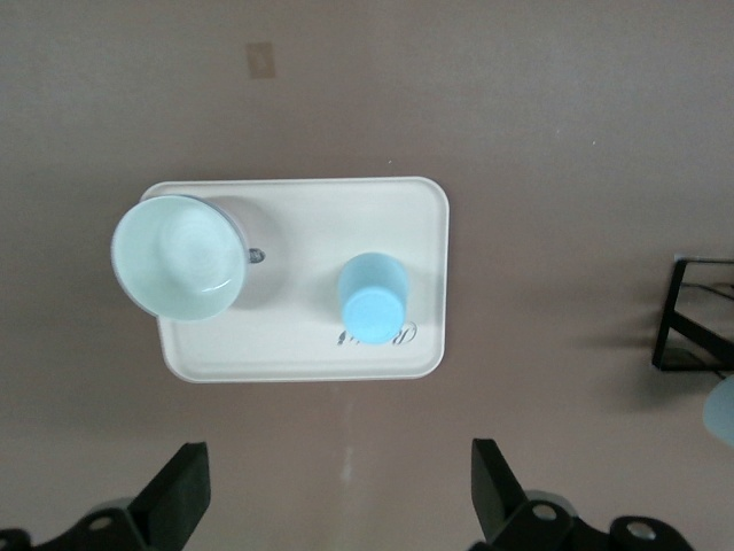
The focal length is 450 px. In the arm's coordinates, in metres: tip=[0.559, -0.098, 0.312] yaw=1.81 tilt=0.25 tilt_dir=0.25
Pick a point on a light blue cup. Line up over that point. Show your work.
Light blue cup: pixel (373, 280)
Spot straight below the gripper: (358, 239)
Error right in the image ≈ 0.013 m
Error up in the image ≈ -0.021 m
Image right, in the arm's axes = (cos(yaw), sin(yaw)) = (cos(1.81), sin(1.81)) = (-0.237, 0.972)
Image up, in the arm's axes = (-sin(yaw), cos(yaw)) = (-0.972, -0.237)
Move = error right * image right + error up * image up = 0.013 * (-0.237, 0.972) + (-0.021) * (-0.972, -0.237) = (0.017, 0.018) m
Goal = tip + move = (0.559, -0.098) + (0.017, 0.018) = (0.576, -0.080) m
Distance to move = sqrt(0.017^2 + 0.018^2) = 0.025 m
Already lined up (within 0.02 m)? 0.025 >= 0.02, so no
